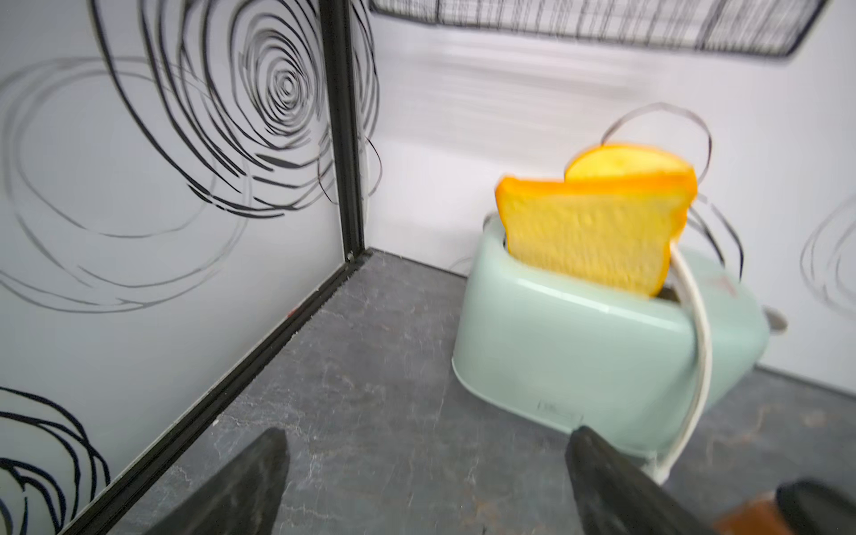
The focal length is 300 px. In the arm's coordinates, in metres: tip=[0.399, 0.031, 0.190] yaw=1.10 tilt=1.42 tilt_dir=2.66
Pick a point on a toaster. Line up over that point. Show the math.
Toaster: at (579, 361)
Spot straight below the gripper: below the image
Error right in the image ~ 0.133 m
Error up in the image ~ 0.109 m
Image right, in the arm's axes = (cos(yaw), sin(yaw)) = (cos(1.10), sin(1.10)) = (0.454, 0.891)
Image up, in the arm's axes = (-sin(yaw), cos(yaw)) = (-0.891, 0.454)
Move = error right * image right + error up * image up = 0.133 * (0.454, 0.891) + 0.109 * (-0.891, 0.454) = (-0.037, 0.168) m
Target = tip + move = (0.399, 0.031) + (-0.037, 0.168) = (0.362, 0.199) m
Length of the move = sqrt((-0.037)**2 + 0.168**2) = 0.172 m
Lined up before the move (within 0.02 m)? 0.172 >= 0.02, so no
